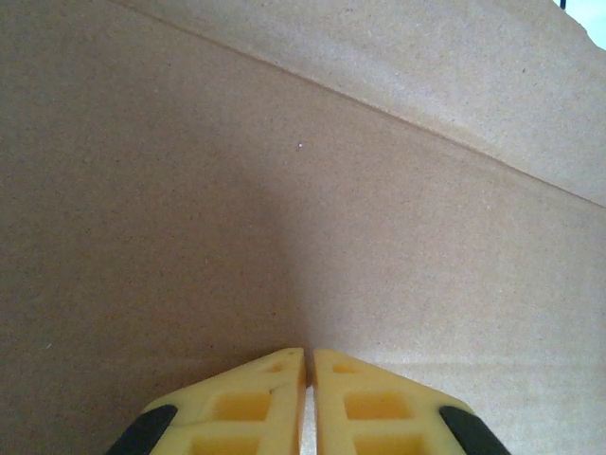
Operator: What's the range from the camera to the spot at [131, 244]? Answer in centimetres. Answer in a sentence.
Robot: The estimated depth of the spot at [131, 244] from the camera is 7.7 cm.
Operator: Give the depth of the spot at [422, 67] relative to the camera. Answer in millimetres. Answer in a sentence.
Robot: The spot at [422, 67] appears at a camera distance of 113 mm.
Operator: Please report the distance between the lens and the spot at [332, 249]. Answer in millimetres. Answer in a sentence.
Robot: From the lens, the spot at [332, 249] is about 100 mm away.
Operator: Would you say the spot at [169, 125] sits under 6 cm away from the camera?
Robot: nope
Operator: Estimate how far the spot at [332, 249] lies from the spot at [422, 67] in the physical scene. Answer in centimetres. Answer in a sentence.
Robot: The distance separating the spot at [422, 67] and the spot at [332, 249] is roughly 6.3 cm.
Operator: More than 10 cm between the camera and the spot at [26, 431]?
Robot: nope
